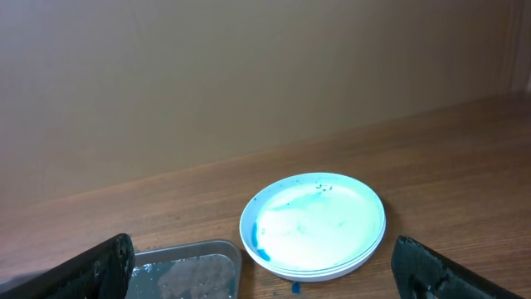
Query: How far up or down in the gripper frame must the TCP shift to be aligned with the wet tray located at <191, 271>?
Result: Down 218 millimetres.
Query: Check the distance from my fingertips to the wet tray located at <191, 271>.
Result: About 297 millimetres.
